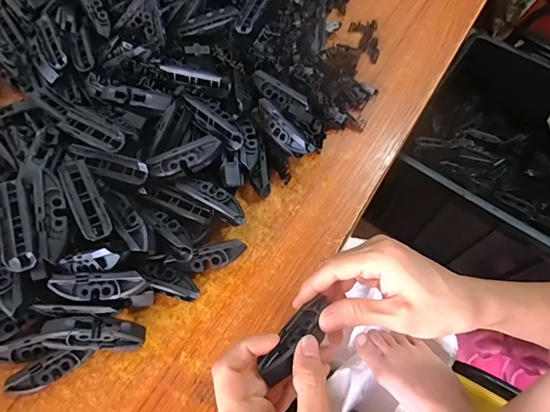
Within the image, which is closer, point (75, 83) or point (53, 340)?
point (53, 340)

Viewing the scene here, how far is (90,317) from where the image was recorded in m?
0.296

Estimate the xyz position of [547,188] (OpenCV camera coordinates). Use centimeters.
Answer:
(55.4, -3.6, 78.2)

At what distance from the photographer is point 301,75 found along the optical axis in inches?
15.64

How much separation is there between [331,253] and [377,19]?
317 mm

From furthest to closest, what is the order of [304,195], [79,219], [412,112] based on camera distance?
[412,112], [304,195], [79,219]

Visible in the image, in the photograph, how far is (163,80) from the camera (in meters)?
0.375

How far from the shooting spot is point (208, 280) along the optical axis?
342 millimetres

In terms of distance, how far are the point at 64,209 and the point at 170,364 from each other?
0.149 m

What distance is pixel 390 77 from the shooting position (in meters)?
0.446

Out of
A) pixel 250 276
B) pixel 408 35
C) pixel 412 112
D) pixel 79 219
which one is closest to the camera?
pixel 79 219

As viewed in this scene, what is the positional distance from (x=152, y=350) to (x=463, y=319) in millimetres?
236

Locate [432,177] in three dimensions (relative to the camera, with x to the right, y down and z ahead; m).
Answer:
(0.295, -0.054, 0.718)

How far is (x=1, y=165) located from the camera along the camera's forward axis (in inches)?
14.04

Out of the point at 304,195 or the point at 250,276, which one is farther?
the point at 304,195

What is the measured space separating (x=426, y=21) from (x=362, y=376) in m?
0.468

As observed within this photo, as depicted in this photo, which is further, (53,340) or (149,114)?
(149,114)

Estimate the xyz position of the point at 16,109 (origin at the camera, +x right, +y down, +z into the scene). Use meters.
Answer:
(-0.260, -0.097, 0.387)

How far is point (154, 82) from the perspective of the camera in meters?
0.373

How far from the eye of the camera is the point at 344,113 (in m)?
0.407

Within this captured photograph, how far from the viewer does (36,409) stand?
297 mm

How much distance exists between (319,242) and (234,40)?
0.791 ft

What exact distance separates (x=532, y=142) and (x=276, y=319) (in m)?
0.889
